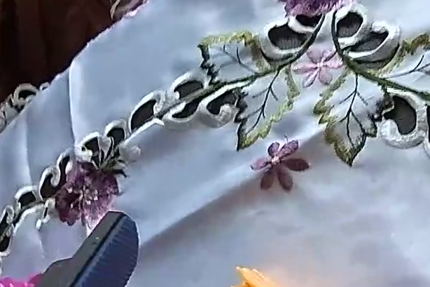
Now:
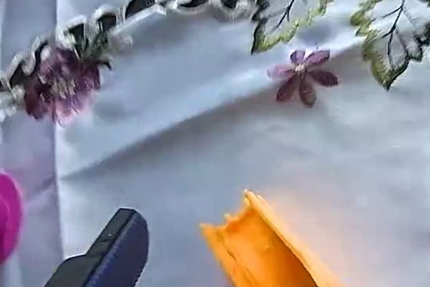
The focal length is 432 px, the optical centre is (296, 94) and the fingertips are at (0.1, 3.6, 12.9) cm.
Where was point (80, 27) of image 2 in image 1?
[95, 141]
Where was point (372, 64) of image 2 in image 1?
[335, 146]
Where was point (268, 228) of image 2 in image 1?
out of view
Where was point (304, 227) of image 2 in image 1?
out of view
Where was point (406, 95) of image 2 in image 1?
[366, 167]
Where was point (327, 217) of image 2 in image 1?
[309, 281]
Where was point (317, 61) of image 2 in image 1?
[289, 151]
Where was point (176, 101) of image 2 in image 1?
[182, 199]
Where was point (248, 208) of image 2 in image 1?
[245, 281]
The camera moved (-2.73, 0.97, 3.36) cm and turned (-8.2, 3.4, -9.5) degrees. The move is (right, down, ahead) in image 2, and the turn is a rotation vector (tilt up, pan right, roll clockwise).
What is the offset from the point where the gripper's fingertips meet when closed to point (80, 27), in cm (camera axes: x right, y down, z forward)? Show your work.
Same point in image 1: (95, 141)
Lens distortion: noticeable, but triangulation still works here
With the camera's turn undone = (95, 141) rotated by (8.2, -3.4, 9.5) degrees = (63, 43)
Disparity in x = 63 - 80 = -17 px
Pixels from centre = 63 - 296 = -233 px
Depth = (focal length · move right - pixels from centre · move ahead) / disparity = (432 · (-2.73) - (-233) · 3.36) / (-17) = (-1179.36 - (-782.88)) / (-17) = -396.48 / (-17) = 23.3 cm
Right of the camera ≈ -12.9 cm
Down from the camera ≈ -4.0 cm
Offset = (right, down, depth) - fingertips = (-12.9, -4.0, 23.3) - (0.1, 3.6, 12.9) = (-13.0, -7.6, 10.4) cm
Would closing now pinch that exact spot? no
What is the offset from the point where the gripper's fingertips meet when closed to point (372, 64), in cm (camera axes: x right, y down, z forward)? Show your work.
Same point in image 1: (335, 146)
Lens distortion: small
With the camera's turn undone = (335, 146) rotated by (8.2, -3.4, 9.5) degrees = (305, 88)
Disparity in x = 305 - 372 = -67 px
Pixels from centre = 305 - 296 = 9 px
Depth = (focal length · move right - pixels from centre · move ahead) / disparity = (432 · (-2.73) - 9 · 3.36) / (-67) = (-1179.36 - 30.24) / (-67) = -1209.6 / (-67) = 18.1 cm
Right of the camera = (x - centre x) · depth / focal length = (372 - 296) · 18.1 / 432 = 3.2 cm
Down from the camera = (y - centre y) · depth / focal length = (64 - 94) · 18.1 / 432 = -1.3 cm
Offset = (right, down, depth) - fingertips = (3.2, -1.3, 18.1) - (0.1, 3.6, 12.9) = (3.1, -4.9, 5.2) cm
Would closing now pinch that exact spot? no
